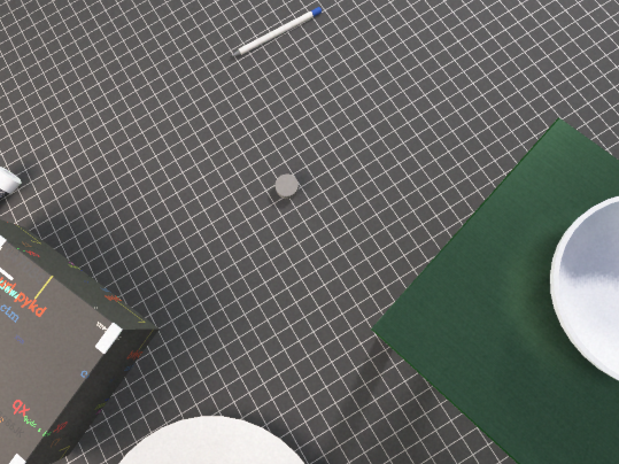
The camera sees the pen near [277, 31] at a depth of 0.56 m.
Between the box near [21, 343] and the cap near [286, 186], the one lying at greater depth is the cap.
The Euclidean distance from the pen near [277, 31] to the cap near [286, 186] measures 0.21 m.
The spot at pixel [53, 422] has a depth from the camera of 0.39 m.
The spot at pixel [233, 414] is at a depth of 0.47 m.
